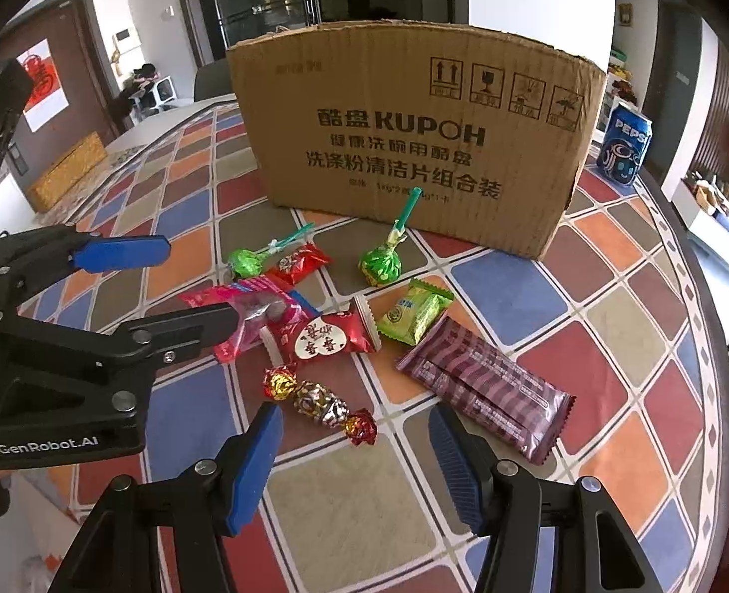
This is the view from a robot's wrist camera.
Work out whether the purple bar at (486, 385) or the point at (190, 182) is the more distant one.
The point at (190, 182), I'd say.
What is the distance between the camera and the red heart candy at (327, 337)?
15.7 cm or so.
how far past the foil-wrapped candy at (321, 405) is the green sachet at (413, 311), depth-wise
The gap is 3.2 cm.
